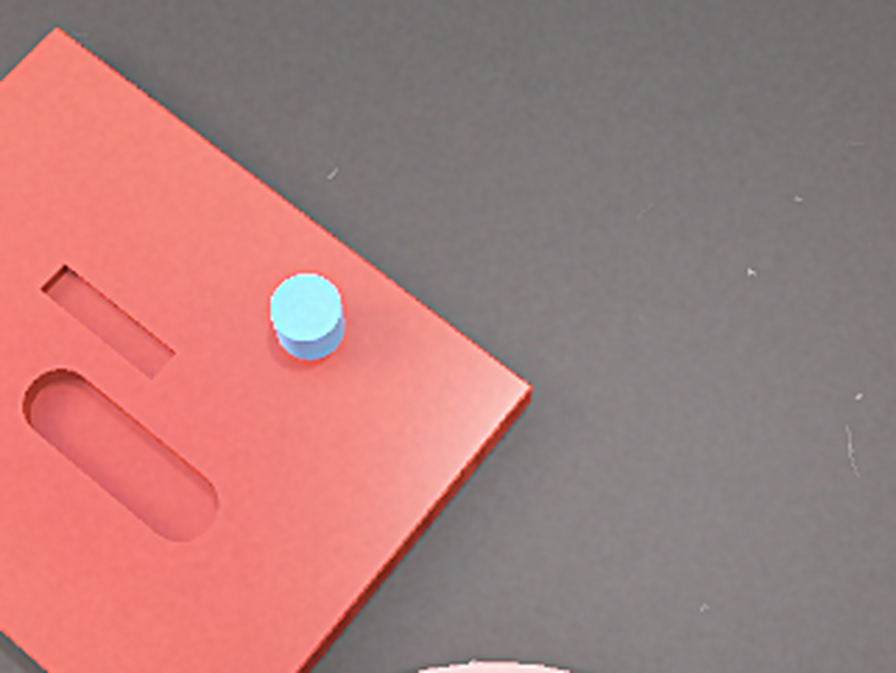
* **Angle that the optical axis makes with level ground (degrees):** 71 deg
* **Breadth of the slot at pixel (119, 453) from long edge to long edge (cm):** 1.5 centimeters
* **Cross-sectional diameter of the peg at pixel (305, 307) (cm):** 1.5 centimeters
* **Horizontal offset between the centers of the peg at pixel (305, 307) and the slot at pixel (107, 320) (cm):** 4.5 centimeters
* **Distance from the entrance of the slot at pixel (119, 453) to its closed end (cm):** 0.7 centimeters
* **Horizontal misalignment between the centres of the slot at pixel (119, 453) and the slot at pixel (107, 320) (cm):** 3.0 centimeters
